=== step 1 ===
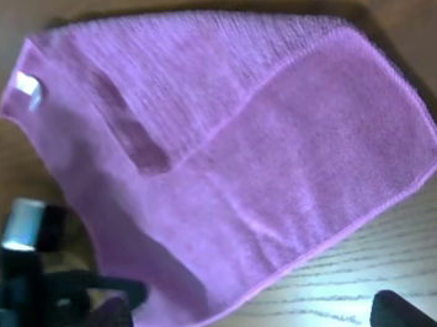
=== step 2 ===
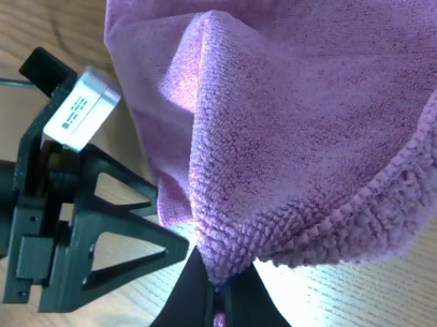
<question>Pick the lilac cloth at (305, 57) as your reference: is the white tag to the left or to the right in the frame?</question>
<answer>Left.</answer>
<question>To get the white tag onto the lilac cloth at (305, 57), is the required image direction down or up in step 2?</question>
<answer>Up.</answer>
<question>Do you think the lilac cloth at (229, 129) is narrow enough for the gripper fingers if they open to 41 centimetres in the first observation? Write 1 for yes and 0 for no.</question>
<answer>1</answer>
